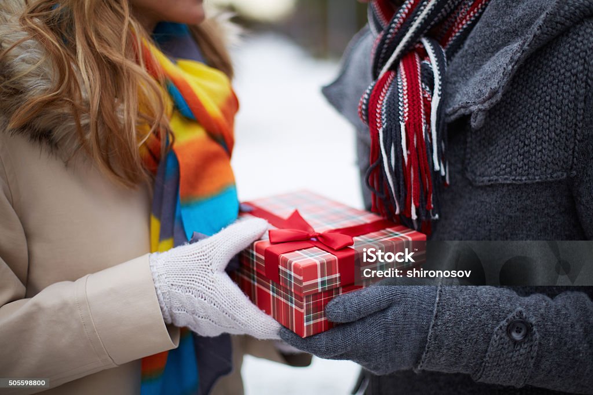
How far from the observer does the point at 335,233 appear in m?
0.69

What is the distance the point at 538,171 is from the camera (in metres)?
0.66

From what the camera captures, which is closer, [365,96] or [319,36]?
[365,96]

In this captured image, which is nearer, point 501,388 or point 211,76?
point 501,388

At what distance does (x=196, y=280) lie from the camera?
2.31 ft

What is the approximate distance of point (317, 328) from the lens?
0.66 meters

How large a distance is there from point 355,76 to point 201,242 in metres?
0.56

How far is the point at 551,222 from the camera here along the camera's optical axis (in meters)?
0.70

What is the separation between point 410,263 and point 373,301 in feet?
0.40

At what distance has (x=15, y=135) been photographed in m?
0.68

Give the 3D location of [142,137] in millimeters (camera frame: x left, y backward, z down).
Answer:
(277, -778, -109)

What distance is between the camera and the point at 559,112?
63cm

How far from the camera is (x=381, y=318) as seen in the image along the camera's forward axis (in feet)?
2.11

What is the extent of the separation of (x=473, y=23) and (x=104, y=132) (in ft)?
2.15

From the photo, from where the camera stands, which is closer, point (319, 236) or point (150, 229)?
point (319, 236)

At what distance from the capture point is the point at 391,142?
28.1 inches

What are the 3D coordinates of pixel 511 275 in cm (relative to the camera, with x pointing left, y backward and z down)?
(-35, -70, 13)

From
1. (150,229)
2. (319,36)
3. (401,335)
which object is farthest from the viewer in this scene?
(319,36)

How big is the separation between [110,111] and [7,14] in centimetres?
23

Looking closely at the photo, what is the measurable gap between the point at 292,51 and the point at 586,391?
4375 millimetres

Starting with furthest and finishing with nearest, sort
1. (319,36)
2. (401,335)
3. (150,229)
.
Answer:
(319,36) > (150,229) > (401,335)

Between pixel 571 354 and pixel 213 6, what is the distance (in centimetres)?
113

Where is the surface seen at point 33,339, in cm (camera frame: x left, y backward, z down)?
(41, -67, 22)
